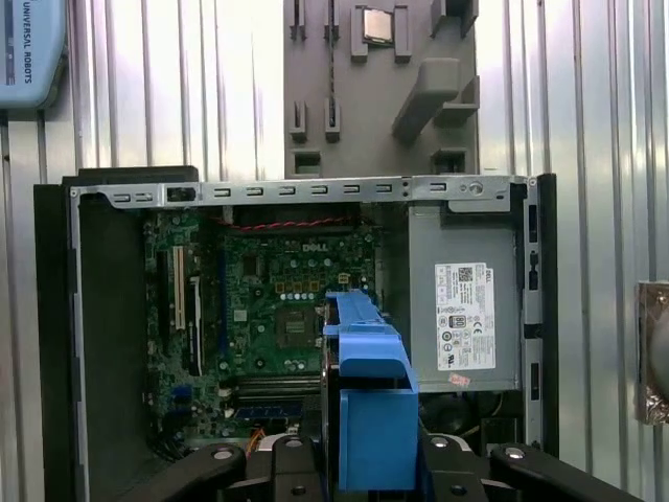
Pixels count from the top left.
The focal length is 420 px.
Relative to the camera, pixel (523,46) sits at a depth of 46 centimetres.
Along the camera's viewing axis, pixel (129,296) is 39 centimetres out.
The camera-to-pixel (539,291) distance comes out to 29 centimetres.
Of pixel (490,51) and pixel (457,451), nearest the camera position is pixel (457,451).
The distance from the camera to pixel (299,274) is 44 centimetres.
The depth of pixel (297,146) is 45 centimetres.
